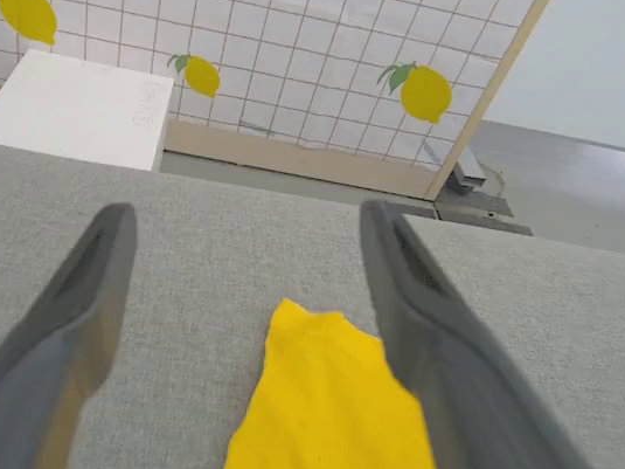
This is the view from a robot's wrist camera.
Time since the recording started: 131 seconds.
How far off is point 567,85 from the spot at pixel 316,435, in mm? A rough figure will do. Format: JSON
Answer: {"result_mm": 1068}
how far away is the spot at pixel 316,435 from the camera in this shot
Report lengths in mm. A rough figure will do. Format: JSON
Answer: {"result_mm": 255}
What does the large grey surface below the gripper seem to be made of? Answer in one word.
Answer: Fabric
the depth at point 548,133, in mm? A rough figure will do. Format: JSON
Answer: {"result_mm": 1245}
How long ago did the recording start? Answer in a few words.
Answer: 131 seconds ago
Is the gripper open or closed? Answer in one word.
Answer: Open
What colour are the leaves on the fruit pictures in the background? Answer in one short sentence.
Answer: The leaves are green.
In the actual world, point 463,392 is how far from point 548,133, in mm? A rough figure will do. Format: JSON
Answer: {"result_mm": 1279}
